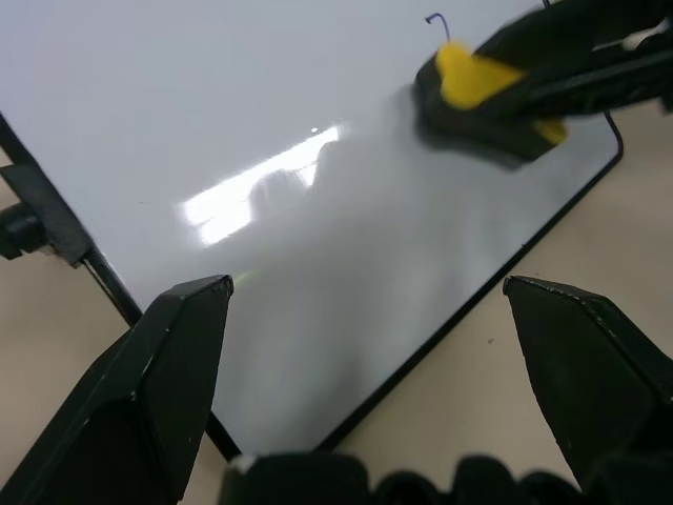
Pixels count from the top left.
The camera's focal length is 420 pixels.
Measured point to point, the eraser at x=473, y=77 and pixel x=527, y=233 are 0.08 m apart.
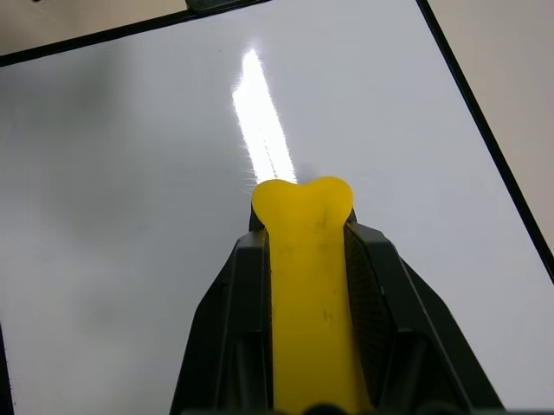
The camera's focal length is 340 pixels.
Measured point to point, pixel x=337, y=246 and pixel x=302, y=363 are 0.03 m apart.
